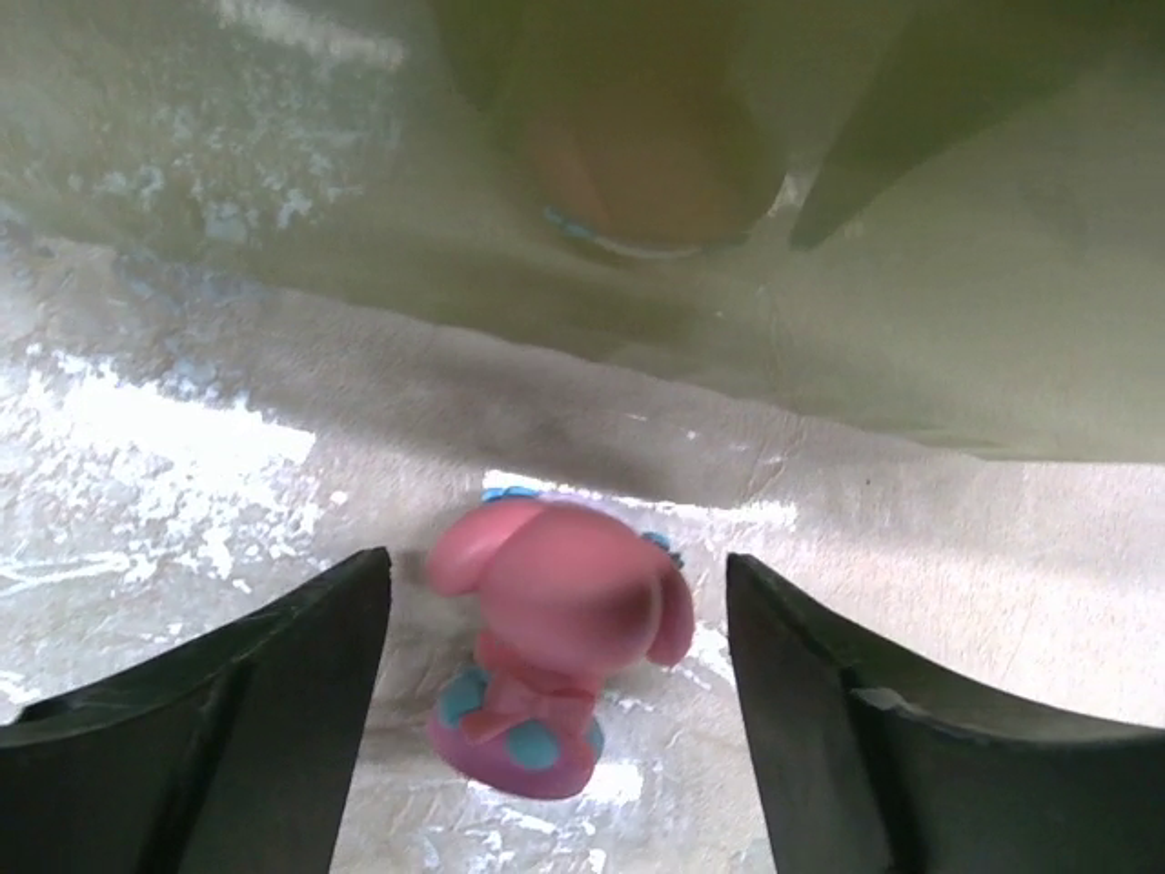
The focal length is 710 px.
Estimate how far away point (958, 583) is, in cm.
19.9
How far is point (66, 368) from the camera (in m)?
0.151
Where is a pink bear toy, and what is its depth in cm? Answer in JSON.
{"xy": [585, 599], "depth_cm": 13.2}
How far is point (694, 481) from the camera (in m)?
0.183
